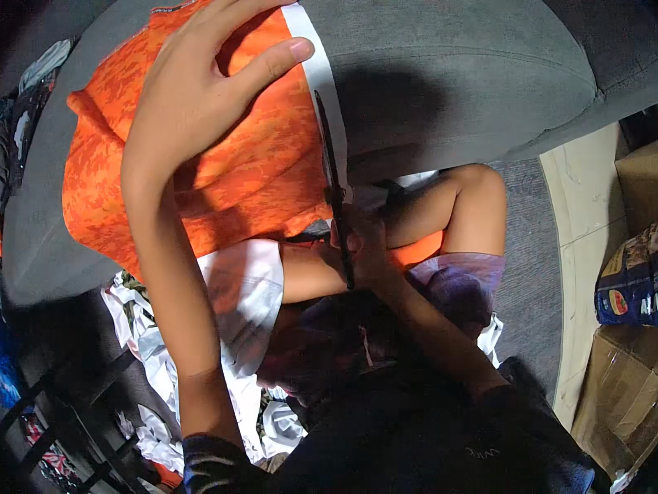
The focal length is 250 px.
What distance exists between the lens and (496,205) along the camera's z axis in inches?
14.44

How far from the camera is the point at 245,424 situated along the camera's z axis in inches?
19.02

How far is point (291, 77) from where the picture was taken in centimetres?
12.6

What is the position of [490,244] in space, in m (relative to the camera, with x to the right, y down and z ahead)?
(0.277, -0.006, 0.373)

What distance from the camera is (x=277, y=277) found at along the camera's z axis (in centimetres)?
39.2

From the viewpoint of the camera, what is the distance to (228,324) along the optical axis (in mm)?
365

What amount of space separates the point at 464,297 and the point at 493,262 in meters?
0.079

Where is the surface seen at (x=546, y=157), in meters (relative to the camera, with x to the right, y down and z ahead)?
(0.600, -0.257, 0.476)

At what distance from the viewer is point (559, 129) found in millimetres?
214

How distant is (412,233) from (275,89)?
1.235 ft

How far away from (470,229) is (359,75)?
34.5 centimetres

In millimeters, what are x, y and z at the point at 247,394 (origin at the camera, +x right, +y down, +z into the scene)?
(-195, 340, 493)

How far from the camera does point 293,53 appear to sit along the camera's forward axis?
0.110 m

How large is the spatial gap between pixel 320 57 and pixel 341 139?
6.4cm

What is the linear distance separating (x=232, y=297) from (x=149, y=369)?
36.8 cm

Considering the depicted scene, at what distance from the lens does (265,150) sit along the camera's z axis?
17.4cm

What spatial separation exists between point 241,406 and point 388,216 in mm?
542

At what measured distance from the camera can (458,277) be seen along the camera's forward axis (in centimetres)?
38.6
